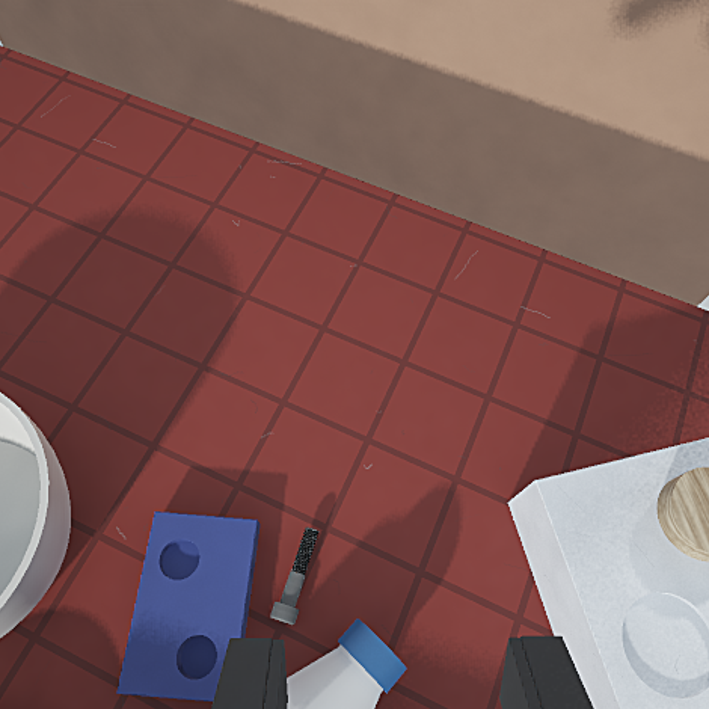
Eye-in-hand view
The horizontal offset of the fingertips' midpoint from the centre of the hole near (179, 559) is 9.8 centimetres.
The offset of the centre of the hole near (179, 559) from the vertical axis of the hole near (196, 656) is 4.4 centimetres.
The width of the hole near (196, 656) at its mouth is 1.8 centimetres.
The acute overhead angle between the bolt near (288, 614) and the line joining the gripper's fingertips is 72°.
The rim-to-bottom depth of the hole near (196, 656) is 1.0 centimetres.
